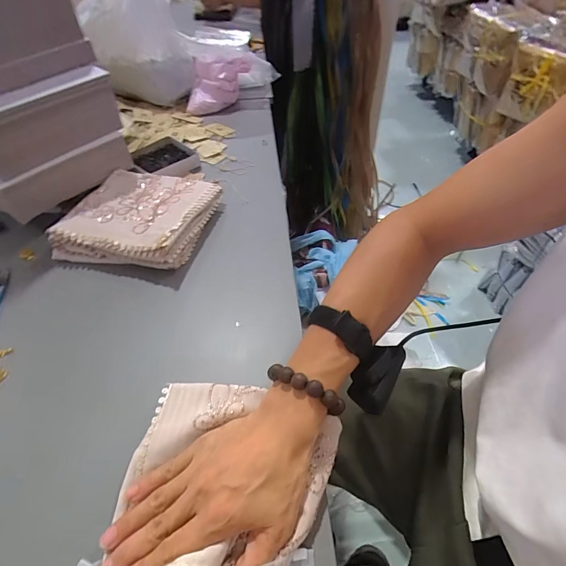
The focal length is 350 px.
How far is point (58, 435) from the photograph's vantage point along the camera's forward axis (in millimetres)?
402

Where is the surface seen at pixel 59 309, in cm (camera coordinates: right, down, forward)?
(-30.1, 3.6, 46.8)

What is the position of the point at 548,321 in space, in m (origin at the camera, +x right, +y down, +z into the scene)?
(0.214, 0.031, 0.282)

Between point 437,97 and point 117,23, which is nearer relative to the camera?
point 117,23

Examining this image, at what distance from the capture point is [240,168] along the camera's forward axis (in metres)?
0.65

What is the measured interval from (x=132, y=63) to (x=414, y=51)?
2.27 meters

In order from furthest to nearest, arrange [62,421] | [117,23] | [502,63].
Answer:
[502,63]
[117,23]
[62,421]

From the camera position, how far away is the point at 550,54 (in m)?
1.21

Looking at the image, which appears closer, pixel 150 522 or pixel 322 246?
pixel 150 522

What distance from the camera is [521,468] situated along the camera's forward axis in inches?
11.20

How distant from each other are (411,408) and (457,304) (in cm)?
96.9

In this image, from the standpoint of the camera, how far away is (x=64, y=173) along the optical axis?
1.709 feet

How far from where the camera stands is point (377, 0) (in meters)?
0.98

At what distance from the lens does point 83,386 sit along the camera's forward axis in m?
0.45

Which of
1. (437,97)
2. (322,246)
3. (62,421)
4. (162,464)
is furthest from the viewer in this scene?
(437,97)

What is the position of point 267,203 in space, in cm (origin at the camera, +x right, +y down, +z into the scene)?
(-2.7, -13.8, 60.5)

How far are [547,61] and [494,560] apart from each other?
5.024 ft

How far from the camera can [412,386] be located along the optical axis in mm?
449

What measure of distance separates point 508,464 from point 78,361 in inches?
19.36

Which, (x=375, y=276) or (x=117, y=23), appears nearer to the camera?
(x=375, y=276)

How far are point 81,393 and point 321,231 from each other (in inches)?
34.43

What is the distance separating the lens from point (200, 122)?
2.543ft

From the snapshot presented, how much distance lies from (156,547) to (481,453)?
0.29m
